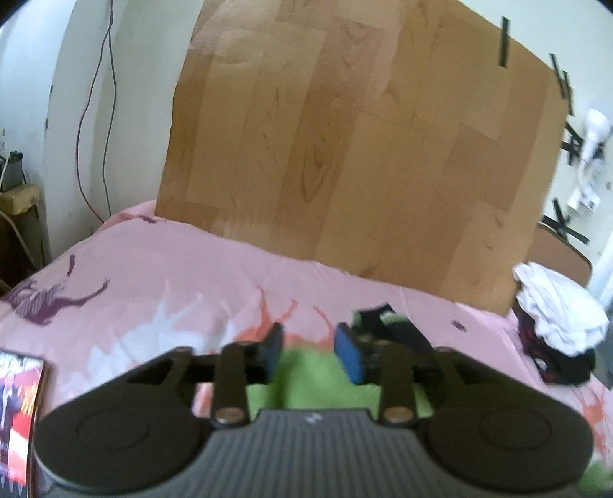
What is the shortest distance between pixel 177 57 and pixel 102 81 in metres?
0.17

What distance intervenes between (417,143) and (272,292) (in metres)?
0.33

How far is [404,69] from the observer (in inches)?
13.92

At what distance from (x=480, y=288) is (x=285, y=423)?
0.59 metres

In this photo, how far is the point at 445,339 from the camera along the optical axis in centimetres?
40.3

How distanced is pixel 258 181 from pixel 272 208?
0.173 ft

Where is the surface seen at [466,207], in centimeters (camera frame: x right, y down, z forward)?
(28.0, -9.8, 46.6)

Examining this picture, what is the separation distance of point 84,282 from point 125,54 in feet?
1.27

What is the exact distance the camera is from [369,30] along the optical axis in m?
0.32

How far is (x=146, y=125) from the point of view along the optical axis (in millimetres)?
388

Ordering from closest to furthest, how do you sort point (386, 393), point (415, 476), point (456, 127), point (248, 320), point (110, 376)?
point (415, 476), point (386, 393), point (110, 376), point (248, 320), point (456, 127)

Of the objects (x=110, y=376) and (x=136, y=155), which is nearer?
(x=110, y=376)

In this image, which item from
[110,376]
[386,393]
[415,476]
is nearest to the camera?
[415,476]

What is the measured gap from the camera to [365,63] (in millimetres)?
348

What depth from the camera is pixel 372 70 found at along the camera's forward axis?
0.35 meters

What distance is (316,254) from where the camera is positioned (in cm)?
51.4

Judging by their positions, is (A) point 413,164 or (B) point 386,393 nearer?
(B) point 386,393

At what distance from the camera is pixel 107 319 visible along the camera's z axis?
0.25 m

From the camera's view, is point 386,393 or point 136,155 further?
point 136,155

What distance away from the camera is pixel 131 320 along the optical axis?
25.9 cm

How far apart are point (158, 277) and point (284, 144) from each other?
0.890 ft

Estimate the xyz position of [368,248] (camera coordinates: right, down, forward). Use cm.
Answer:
(9.7, -2.1, 50.8)

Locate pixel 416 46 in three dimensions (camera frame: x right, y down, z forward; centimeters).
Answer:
(15.9, -33.4, 33.2)
